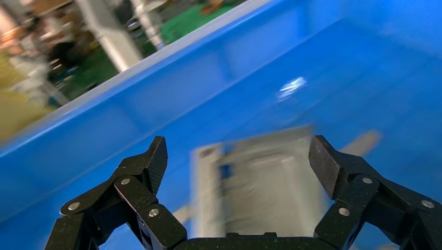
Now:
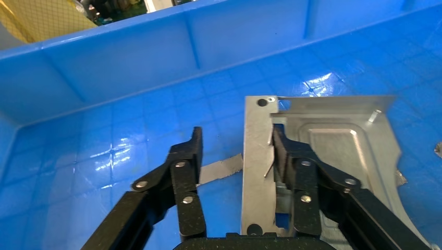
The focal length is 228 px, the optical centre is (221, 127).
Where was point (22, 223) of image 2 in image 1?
out of view
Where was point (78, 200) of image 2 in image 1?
out of view
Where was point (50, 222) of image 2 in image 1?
out of view
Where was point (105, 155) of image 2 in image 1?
hidden
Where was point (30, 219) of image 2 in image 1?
out of view
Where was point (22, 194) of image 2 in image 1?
out of view
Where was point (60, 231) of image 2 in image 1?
out of view
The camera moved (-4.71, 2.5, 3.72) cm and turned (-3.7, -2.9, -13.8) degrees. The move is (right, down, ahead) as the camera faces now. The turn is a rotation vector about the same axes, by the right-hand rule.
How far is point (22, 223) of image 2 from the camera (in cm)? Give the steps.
Match in image 1: out of view, so can't triangulate
Depth ≈ 20.6 cm
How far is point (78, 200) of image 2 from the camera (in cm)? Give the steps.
Match in image 1: out of view, so can't triangulate
Depth ≈ 21.2 cm
